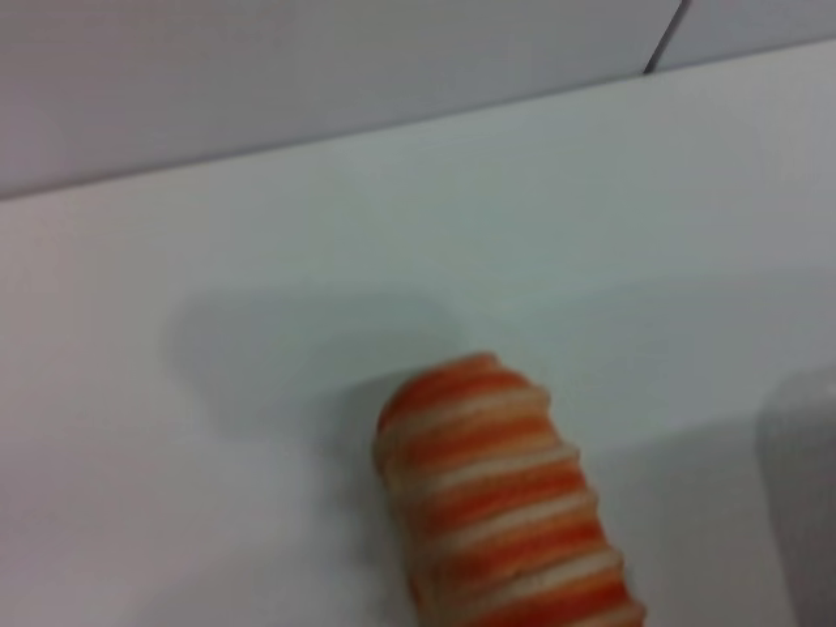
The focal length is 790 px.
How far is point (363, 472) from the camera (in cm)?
27.6
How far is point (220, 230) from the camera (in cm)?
31.2
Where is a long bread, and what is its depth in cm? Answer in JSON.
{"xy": [503, 490], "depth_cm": 23.3}
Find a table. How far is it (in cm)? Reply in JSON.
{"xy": [393, 222], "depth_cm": 32.0}
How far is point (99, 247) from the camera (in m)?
0.305
